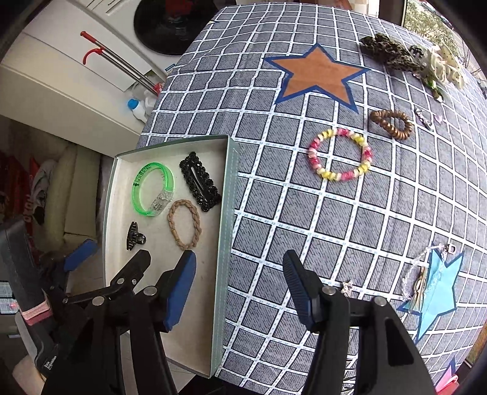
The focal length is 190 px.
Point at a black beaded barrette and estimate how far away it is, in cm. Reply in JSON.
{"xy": [201, 182], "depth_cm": 21.9}
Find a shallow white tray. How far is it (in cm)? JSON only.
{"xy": [227, 213], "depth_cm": 18.9}
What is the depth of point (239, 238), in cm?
20.6
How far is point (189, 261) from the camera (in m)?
0.10
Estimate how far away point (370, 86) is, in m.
0.17
